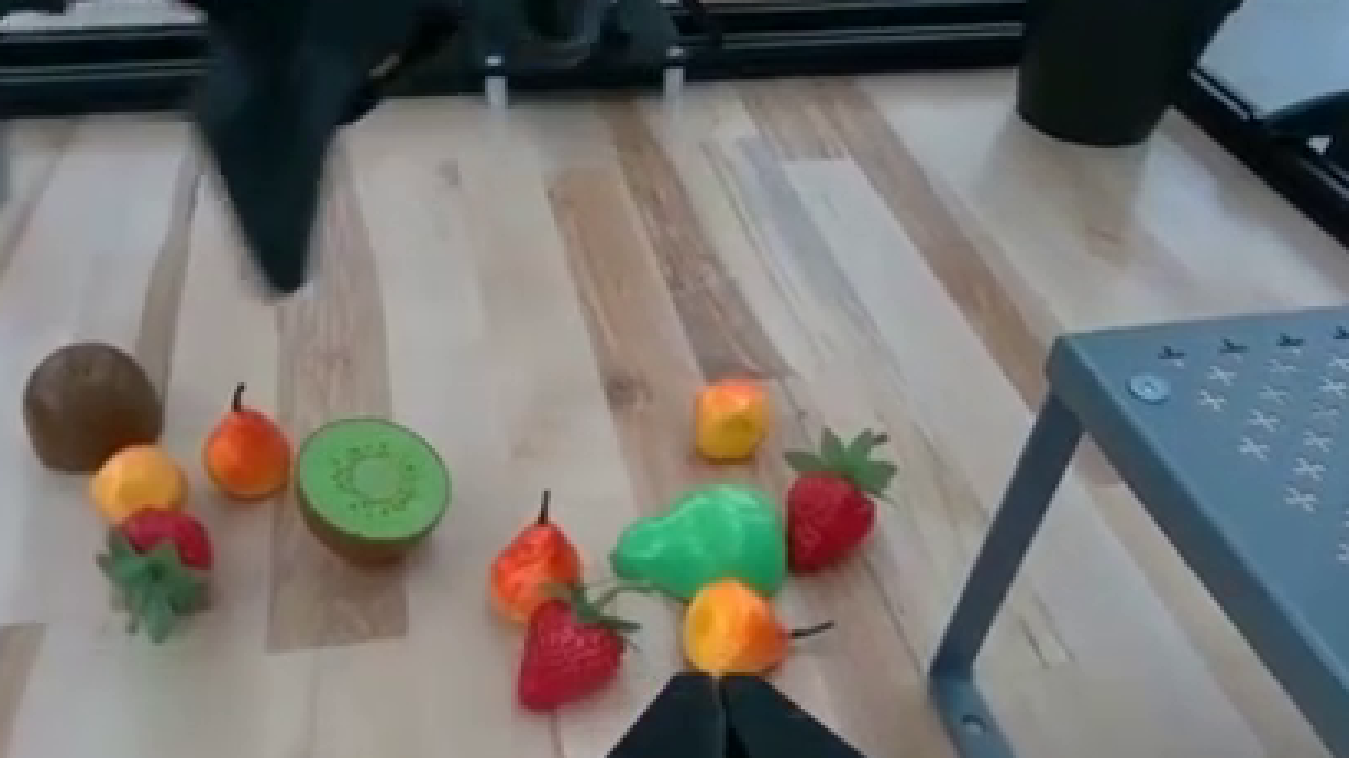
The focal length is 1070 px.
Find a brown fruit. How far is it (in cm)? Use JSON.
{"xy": [94, 403], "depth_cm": 39.4}
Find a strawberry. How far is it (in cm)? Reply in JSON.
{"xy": [839, 482], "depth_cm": 37.7}
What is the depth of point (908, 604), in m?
0.37
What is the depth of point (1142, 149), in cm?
61.9
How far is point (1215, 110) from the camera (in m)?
0.63
